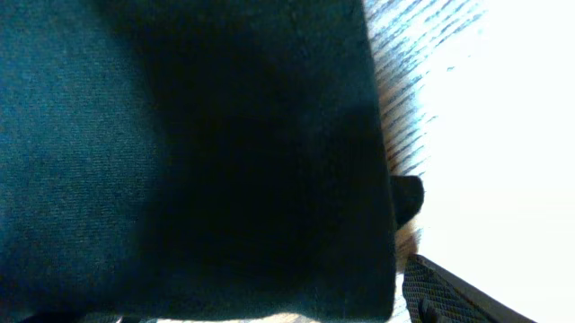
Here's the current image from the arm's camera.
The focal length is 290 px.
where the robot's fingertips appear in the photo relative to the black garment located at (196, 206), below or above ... Below
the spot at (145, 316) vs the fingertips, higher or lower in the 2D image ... Lower
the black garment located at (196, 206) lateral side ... Left
